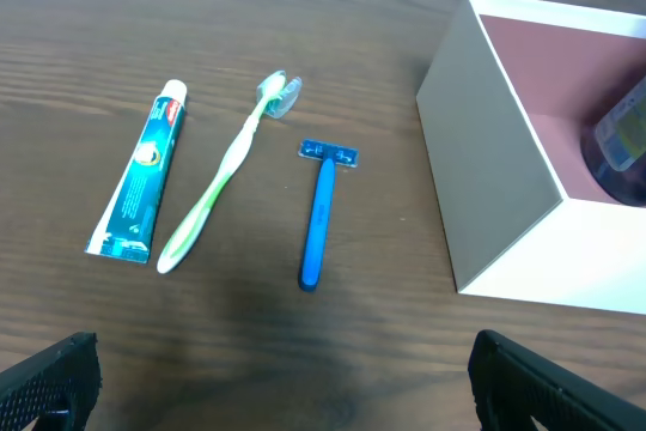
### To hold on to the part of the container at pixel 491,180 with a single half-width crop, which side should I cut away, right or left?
Left.

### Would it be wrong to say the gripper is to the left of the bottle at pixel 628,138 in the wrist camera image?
No.

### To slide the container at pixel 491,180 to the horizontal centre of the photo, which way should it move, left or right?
Left.

